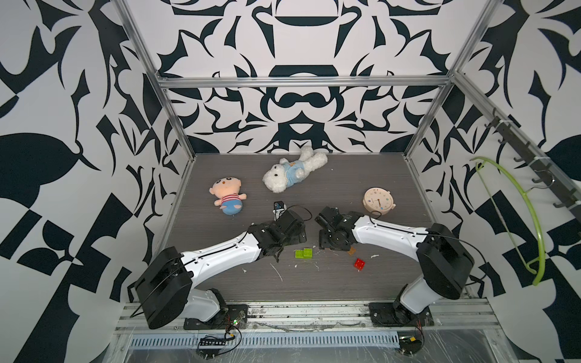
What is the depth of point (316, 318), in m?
0.76
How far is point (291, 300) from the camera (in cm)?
78.9
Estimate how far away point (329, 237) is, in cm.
77.5
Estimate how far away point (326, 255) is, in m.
0.89
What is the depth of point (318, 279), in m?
0.84
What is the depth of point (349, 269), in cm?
85.6
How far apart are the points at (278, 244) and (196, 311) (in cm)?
24.8
